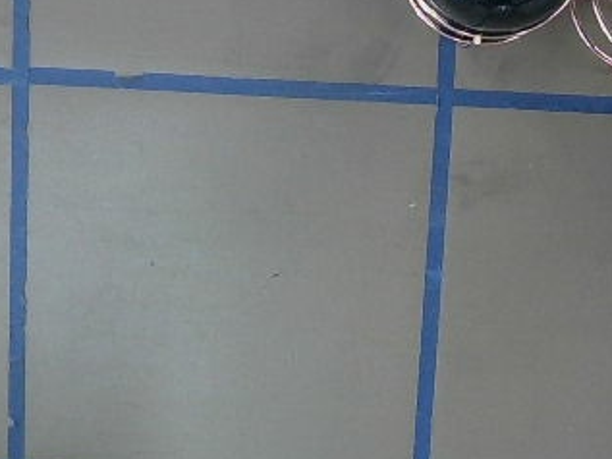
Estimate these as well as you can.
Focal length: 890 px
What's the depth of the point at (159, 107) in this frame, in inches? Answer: 20.7in
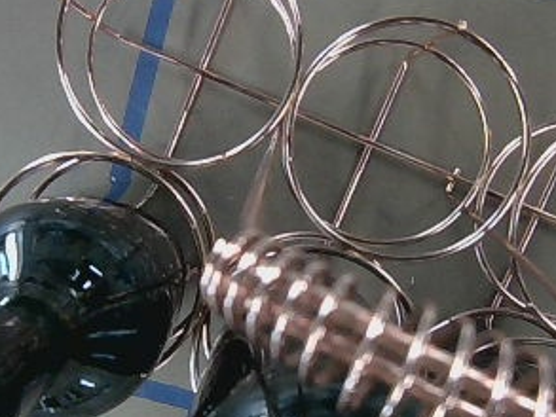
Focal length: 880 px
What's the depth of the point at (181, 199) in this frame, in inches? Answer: 15.6in
